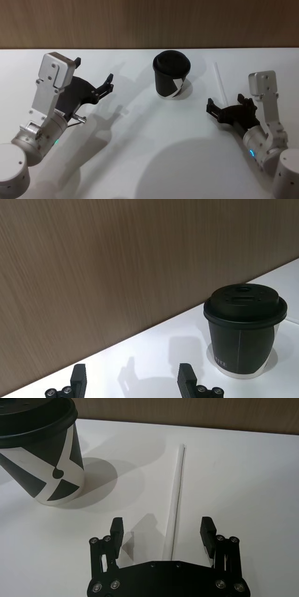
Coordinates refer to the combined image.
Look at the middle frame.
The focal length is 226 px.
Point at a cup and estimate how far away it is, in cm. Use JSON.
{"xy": [245, 333], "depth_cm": 24.4}
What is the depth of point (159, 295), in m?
0.433
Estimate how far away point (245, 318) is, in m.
0.241
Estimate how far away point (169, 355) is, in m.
0.350
